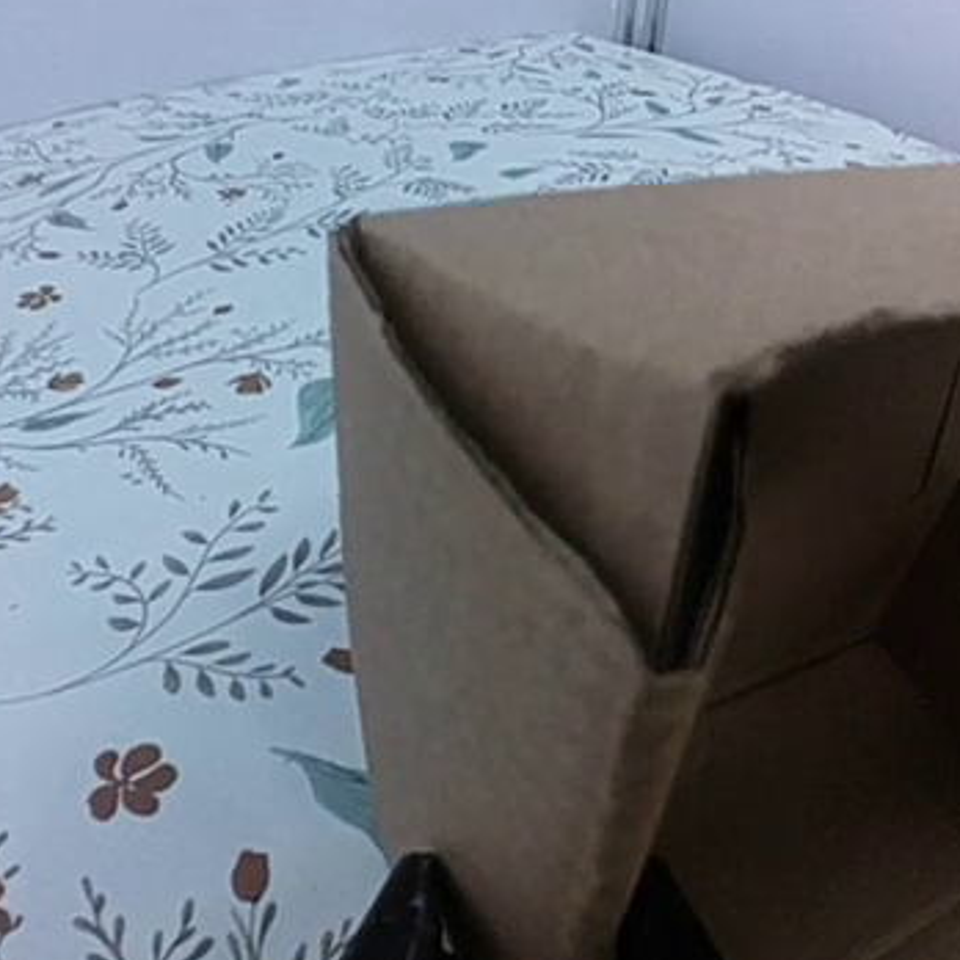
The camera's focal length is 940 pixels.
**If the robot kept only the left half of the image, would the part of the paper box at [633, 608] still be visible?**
no

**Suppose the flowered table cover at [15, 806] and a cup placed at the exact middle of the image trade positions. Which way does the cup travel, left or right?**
left

